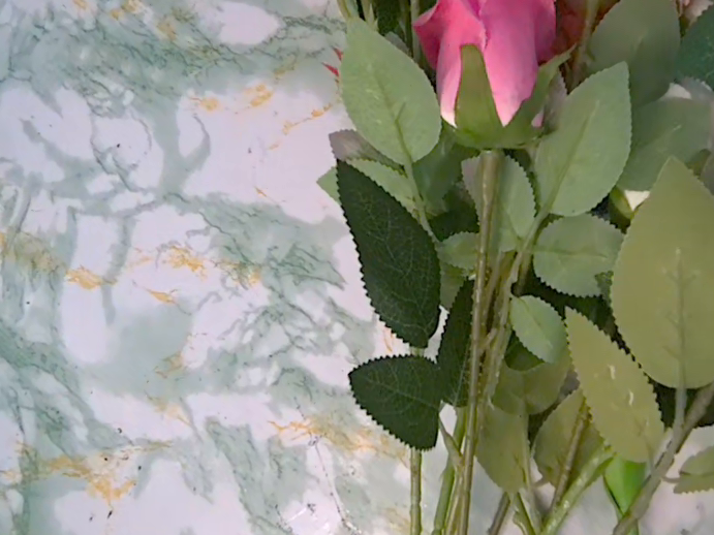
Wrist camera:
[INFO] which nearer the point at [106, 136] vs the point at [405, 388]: point at [405, 388]
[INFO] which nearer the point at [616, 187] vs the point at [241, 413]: point at [616, 187]
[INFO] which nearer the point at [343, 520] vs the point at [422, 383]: point at [422, 383]
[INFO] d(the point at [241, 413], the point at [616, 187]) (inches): 8.2
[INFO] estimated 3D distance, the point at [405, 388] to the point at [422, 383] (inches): 0.4
